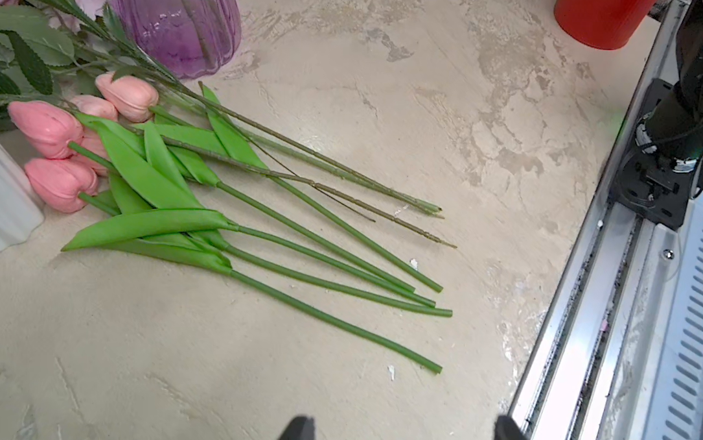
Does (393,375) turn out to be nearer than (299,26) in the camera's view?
Yes

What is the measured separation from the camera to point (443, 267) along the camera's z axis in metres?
0.356

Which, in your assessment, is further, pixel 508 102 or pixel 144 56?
pixel 508 102

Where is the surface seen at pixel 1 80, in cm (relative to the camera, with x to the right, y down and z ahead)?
(-26.2, -10.1, 36.3)

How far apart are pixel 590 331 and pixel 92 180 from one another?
40.2cm

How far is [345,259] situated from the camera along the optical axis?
354 mm

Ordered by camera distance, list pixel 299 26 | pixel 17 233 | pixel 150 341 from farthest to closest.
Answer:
pixel 299 26
pixel 17 233
pixel 150 341

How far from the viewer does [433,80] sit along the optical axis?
0.463 metres

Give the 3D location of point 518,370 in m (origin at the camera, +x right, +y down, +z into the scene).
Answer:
(0.126, 0.105, 0.319)

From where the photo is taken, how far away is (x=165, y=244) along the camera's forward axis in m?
0.335

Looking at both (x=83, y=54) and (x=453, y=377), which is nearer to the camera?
(x=453, y=377)

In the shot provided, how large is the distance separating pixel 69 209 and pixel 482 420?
33.3cm

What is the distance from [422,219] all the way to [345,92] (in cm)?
15.5

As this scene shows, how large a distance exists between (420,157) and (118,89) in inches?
10.28

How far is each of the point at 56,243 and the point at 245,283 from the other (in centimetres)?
13.9

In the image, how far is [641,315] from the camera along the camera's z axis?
34.2 cm

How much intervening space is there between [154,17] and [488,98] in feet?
1.070

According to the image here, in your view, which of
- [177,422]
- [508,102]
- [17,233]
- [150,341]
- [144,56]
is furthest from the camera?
[508,102]

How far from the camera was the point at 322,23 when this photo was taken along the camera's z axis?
0.495 metres

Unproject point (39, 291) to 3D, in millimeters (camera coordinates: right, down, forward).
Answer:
(-210, 44, 333)

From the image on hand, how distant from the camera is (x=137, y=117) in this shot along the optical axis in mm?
390

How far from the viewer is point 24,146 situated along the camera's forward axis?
387mm

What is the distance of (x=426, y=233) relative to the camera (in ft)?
1.169
